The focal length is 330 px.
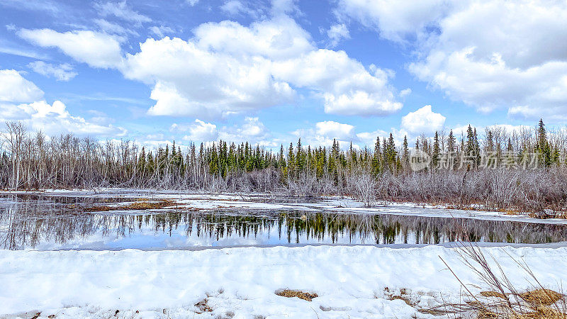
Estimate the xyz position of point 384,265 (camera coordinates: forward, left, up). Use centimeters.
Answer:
(719, -217, -228)

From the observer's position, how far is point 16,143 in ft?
142

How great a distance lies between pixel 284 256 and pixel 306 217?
1017 centimetres

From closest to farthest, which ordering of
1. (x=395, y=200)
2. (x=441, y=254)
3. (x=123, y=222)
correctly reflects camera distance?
(x=441, y=254) < (x=123, y=222) < (x=395, y=200)

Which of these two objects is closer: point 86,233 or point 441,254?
point 441,254

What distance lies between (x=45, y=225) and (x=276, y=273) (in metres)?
11.1

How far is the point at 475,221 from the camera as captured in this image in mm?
16938

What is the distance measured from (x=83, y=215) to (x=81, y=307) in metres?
13.4

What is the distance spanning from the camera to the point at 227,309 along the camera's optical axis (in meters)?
4.70

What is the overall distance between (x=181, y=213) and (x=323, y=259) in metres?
12.6

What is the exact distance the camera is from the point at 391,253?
26.8 feet

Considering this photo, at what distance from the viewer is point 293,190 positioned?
124 ft

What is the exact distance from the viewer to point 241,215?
1791cm

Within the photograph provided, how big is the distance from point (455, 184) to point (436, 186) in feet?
4.80

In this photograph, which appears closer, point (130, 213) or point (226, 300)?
point (226, 300)

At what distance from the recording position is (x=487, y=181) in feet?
89.4

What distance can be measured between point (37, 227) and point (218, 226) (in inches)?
258

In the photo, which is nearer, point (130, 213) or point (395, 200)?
point (130, 213)

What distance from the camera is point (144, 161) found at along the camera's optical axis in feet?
219

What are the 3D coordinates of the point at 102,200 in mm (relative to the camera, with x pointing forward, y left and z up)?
(24516, 13280, -3041)

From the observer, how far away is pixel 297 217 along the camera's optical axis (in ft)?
57.7

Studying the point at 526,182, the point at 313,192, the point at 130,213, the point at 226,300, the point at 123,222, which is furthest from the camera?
the point at 313,192

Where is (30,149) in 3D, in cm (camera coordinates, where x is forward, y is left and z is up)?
(4706, 3567, 135)
